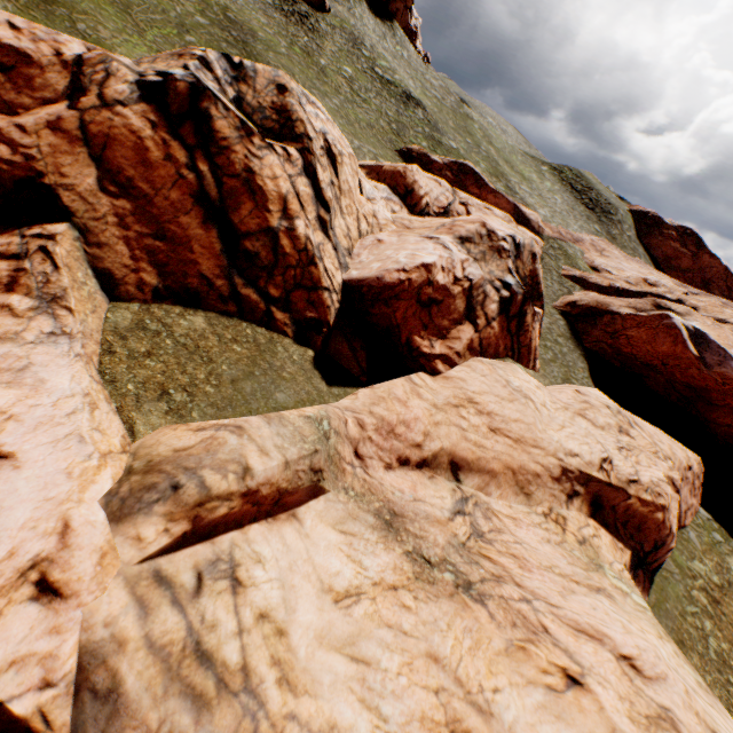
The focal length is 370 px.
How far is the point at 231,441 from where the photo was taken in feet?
33.7

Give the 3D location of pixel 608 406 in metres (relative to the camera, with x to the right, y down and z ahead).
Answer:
(13.64, 2.23, 20.64)

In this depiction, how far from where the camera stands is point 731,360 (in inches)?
1033

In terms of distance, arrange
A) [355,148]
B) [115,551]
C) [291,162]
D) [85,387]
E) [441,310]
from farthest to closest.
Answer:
1. [355,148]
2. [441,310]
3. [291,162]
4. [85,387]
5. [115,551]

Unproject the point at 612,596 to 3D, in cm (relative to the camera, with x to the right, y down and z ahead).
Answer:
(747, 699, 1115)

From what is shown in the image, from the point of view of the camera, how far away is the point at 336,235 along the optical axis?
728 inches

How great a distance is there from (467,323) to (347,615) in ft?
46.7

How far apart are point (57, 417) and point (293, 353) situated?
8.14 metres

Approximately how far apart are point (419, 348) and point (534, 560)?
9733mm

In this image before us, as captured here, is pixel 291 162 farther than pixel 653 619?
Yes

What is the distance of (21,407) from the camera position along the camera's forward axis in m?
9.16

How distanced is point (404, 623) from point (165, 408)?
9.40 meters

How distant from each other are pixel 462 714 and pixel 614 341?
1173 inches

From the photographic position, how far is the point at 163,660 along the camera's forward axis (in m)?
6.84

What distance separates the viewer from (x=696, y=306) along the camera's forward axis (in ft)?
117

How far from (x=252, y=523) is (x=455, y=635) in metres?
5.88

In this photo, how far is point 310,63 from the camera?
123 feet

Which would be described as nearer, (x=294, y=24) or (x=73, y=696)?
(x=73, y=696)

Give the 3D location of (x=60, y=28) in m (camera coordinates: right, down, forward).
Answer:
(-17.06, -18.84, 20.41)

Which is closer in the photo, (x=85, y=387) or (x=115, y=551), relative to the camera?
(x=115, y=551)

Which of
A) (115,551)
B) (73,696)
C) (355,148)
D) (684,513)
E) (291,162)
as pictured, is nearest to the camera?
(73,696)

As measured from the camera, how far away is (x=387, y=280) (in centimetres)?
1647

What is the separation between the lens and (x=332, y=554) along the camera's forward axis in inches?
406
